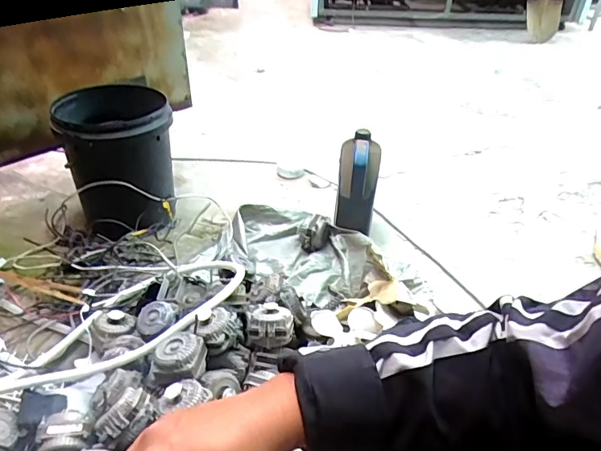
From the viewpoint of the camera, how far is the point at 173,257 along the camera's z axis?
48.76 inches

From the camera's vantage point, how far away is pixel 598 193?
1.514m

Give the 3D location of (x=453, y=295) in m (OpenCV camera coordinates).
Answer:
(0.380, 0.172, 1.166)

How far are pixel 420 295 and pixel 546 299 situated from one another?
60.3 centimetres

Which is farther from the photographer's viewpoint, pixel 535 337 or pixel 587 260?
pixel 587 260

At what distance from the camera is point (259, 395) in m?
0.335

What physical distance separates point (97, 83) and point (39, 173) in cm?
42.4

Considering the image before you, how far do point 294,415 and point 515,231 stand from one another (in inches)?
50.40

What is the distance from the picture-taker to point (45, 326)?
1027mm

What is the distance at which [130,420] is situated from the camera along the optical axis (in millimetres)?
750

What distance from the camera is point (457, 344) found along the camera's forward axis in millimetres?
348

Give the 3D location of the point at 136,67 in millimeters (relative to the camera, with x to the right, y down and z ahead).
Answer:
(-512, -495, 1472)

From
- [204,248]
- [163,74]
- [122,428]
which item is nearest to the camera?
[122,428]

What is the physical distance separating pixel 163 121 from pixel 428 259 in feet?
2.587

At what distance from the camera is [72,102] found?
1.288 metres

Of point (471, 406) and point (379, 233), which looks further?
point (379, 233)

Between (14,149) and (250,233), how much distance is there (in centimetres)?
69.2

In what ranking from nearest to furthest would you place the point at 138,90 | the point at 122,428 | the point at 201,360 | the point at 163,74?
1. the point at 122,428
2. the point at 201,360
3. the point at 138,90
4. the point at 163,74

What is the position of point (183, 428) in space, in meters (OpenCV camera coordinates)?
(-0.077, 0.133, 0.309)

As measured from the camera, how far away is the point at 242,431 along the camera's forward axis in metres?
0.308

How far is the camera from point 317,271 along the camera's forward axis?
3.876 feet

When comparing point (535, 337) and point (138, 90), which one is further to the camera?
point (138, 90)

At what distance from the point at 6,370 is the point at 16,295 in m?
0.219
